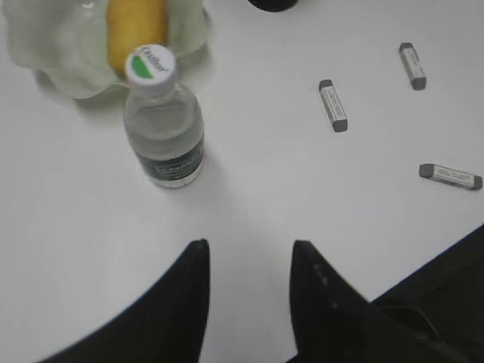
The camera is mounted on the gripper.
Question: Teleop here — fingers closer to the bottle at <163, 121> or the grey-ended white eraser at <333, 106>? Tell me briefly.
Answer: It would be the bottle.

